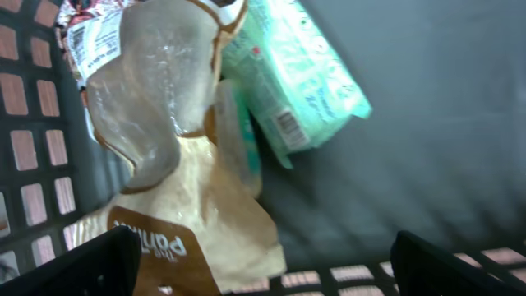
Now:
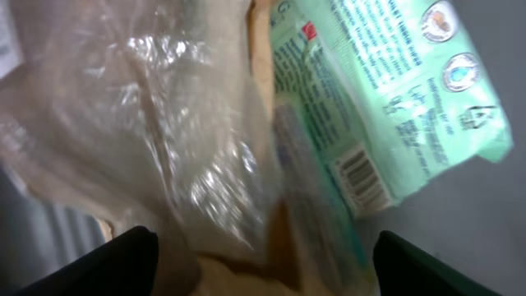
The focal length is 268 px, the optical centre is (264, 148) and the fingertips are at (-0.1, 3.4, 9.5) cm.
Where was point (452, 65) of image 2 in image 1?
[329, 65]
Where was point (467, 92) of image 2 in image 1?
[338, 78]
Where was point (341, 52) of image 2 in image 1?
[273, 60]
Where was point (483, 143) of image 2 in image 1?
[353, 106]
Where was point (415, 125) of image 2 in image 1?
[314, 96]
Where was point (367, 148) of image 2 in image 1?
[291, 109]
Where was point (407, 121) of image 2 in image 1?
[310, 94]
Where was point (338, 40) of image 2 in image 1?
[271, 54]
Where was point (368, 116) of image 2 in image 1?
[289, 92]
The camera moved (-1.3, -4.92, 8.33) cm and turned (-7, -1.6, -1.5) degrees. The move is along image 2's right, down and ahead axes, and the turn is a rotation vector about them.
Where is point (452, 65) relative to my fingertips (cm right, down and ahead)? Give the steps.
Same point in image 1: (329, 65)
Lens distortion: small
Without the rotation = (329, 65) rotated by (7, 1.6, 1.5) degrees = (343, 29)
Parallax in x = 343 - 452 = -109 px
Pixels from centre = 343 - 264 = 79 px
Depth = (focal length · move right - pixels from centre · move ahead) / parallax = (268 · (-1.3) - 79 · 8.33) / (-109) = (-348.4 - 658.07) / (-109) = -1006.47 / (-109) = 9.2 cm
Right of the camera = (x - centre x) · depth / focal length = (452 - 264) · 9.2 / 268 = 6.5 cm
Down from the camera = (y - centre y) · depth / focal length = (65 - 148) · 9.2 / 268 = -2.8 cm
From the fingertips = (right, down, depth) - fingertips = (6.5, -2.8, 9.2) - (-0.1, 3.4, 9.5) = (6.6, -6.2, -0.3) cm
Is that point where the fingertips would close? no
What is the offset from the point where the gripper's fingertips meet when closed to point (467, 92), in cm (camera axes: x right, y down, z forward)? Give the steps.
Same point in image 1: (338, 78)
Lens distortion: small
Without the rotation = (338, 78) rotated by (7, 1.6, 1.5) degrees = (352, 43)
Parallax in x = 352 - 467 = -115 px
Pixels from centre = 352 - 264 = 88 px
Depth = (focal length · move right - pixels from centre · move ahead) / parallax = (268 · (-1.3) - 88 · 8.33) / (-115) = (-348.4 - 733.04) / (-115) = -1081.44 / (-115) = 9.4 cm
Right of the camera = (x - centre x) · depth / focal length = (467 - 264) · 9.4 / 268 = 7.1 cm
Down from the camera = (y - centre y) · depth / focal length = (92 - 148) · 9.4 / 268 = -2.0 cm
From the fingertips = (right, down, depth) - fingertips = (7.1, -2.0, 9.4) - (-0.1, 3.4, 9.5) = (7.2, -5.4, -0.1) cm
Is that point where the fingertips would close? no
